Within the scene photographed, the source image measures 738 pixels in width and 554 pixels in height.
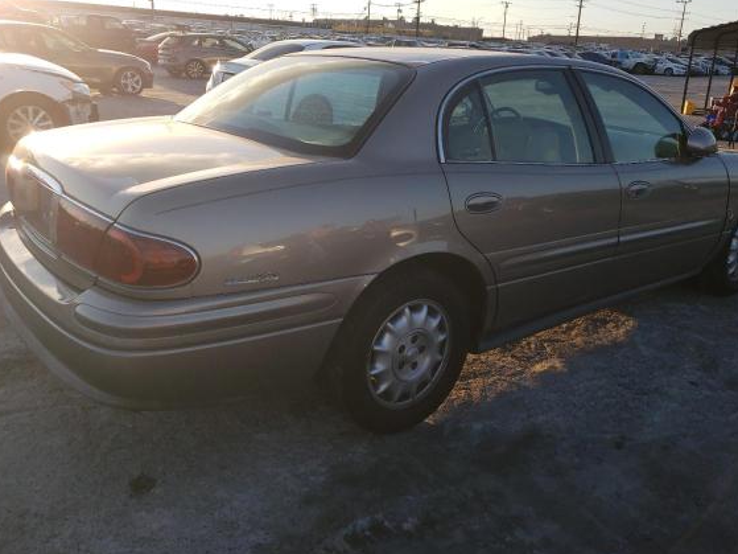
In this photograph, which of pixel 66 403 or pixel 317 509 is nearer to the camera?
pixel 317 509

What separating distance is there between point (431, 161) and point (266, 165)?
2.23ft

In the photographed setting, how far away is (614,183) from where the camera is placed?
3.45 metres

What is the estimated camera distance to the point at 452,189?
2.76 meters

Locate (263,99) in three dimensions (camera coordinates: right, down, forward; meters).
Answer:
(-0.51, -0.86, 3.32)

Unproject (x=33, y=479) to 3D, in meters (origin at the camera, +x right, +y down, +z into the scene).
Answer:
(-1.24, 0.75, 2.59)

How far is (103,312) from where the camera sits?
2.24 meters

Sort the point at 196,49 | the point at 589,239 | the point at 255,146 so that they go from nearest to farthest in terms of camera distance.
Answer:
1. the point at 255,146
2. the point at 589,239
3. the point at 196,49

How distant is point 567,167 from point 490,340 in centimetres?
91

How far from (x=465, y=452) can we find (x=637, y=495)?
683mm

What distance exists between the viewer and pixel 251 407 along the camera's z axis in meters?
3.14

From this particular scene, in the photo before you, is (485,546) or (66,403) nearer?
(485,546)

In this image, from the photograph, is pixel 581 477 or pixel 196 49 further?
pixel 196 49

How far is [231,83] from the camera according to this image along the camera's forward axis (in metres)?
3.72

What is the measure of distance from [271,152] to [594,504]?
1834mm

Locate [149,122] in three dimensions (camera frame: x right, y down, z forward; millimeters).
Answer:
(-1094, -772, 3434)

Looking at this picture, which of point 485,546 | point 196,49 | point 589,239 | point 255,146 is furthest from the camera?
point 196,49

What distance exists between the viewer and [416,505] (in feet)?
8.33

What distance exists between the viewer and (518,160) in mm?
3095

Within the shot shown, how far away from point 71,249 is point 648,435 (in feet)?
8.27

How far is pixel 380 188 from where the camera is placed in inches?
101

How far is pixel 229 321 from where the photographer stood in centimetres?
228

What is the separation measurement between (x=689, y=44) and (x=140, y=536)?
45.9 ft
